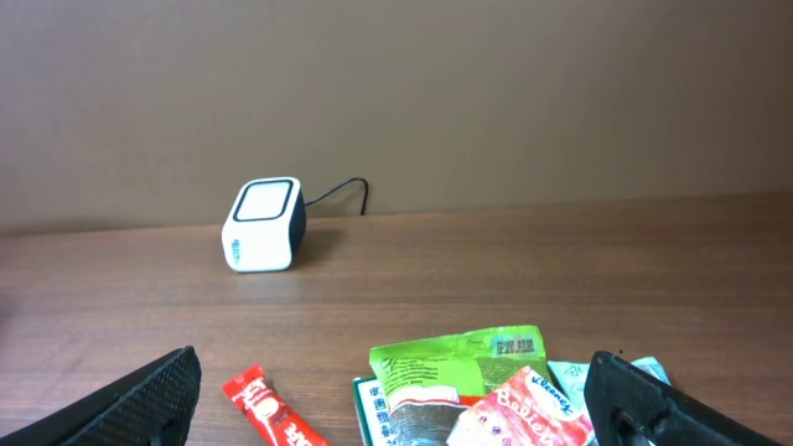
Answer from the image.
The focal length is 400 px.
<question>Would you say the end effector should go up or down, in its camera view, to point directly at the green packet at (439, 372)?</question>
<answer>down</answer>
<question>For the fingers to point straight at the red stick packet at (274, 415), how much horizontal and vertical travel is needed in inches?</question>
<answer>left: 3.5, then down: 7.1</answer>
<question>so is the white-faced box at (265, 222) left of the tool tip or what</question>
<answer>Yep.</answer>
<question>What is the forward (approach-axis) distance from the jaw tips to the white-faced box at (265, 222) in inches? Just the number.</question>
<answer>15.2</answer>
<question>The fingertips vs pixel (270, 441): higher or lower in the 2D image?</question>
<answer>Higher.</answer>
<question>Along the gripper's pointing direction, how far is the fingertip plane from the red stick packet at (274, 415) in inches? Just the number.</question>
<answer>5.4</answer>
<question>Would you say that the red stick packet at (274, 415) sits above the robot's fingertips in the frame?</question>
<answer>Nope.</answer>
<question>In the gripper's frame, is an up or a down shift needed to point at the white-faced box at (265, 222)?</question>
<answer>down</answer>
